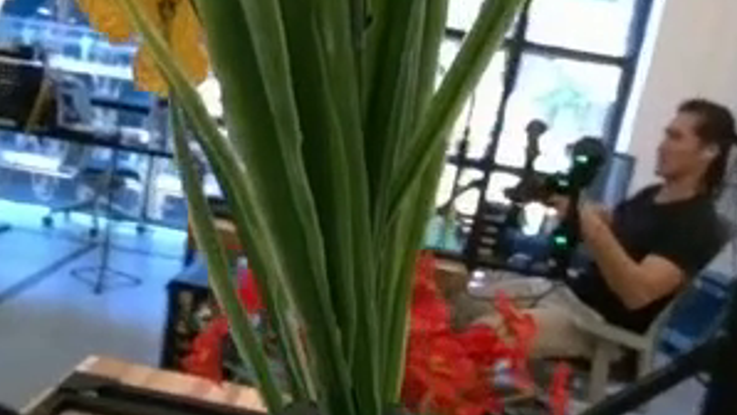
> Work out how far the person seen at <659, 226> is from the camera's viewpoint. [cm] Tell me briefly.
The depth of the person seen at <659, 226> is 277.1 cm.
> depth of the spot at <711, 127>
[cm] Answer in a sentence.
The z-distance from the camera to the spot at <711, 127> is 275.1 cm.
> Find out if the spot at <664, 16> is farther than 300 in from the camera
no
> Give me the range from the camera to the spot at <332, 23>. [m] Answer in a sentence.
Relative to the camera, the spot at <332, 23> sits at a depth of 0.089 m.
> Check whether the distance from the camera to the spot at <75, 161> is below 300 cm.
no
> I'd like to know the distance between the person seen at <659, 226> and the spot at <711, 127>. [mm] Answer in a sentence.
A straight line from the person seen at <659, 226> to the spot at <711, 127> would be 346 mm long.
